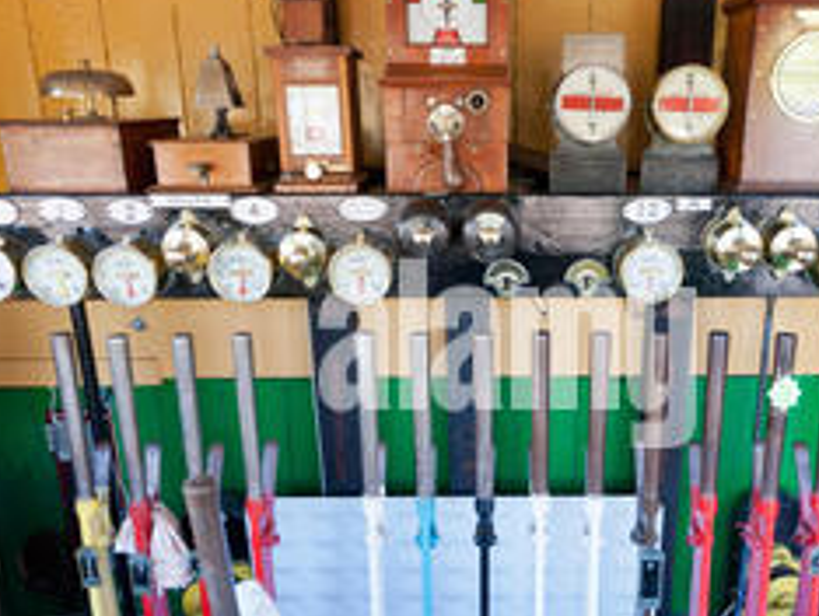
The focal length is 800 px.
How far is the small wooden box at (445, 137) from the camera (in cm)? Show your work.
Edge pixels: (382, 127), (511, 127)
Real size: about 26.5 cm
Size in pixels = 511 - 382 = 129 px
Depth = focal length * real size / size in pixels = 800 * 26.5 / 129 = 164.3 cm
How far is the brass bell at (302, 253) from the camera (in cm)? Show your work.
Edge pixels: (302, 215), (302, 289)
Real size: about 15.4 cm
Size in pixels = 289 - 215 = 74 px
Depth = focal length * real size / size in pixels = 800 * 15.4 / 74 = 166.5 cm
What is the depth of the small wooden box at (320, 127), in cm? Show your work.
Edge pixels: (313, 45), (317, 192)
Real size: about 30.7 cm
Size in pixels = sqrt((317 - 313)^2 + (192 - 45)^2) = 147 px
Depth = focal length * real size / size in pixels = 800 * 30.7 / 147 = 167.1 cm
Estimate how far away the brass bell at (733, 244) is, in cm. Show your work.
Edge pixels: (709, 221), (754, 270)
Real size: about 14.1 cm
Size in pixels = sqrt((754 - 709)^2 + (270 - 221)^2) = 67 px
Depth = focal length * real size / size in pixels = 800 * 14.1 / 67 = 168.4 cm
